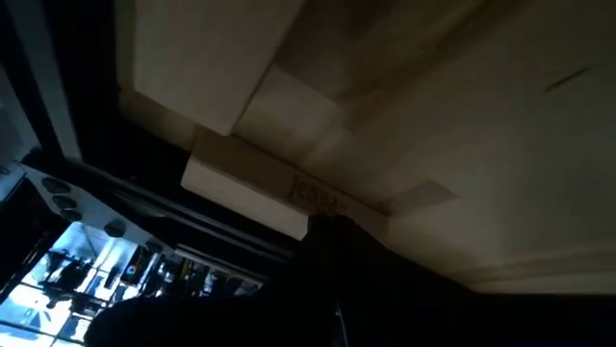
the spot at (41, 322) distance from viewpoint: 275.8 cm
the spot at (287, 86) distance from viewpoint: 7.7 cm
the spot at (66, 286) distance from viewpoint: 289.1 cm
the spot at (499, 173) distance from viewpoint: 8.4 cm
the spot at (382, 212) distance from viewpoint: 11.8 cm
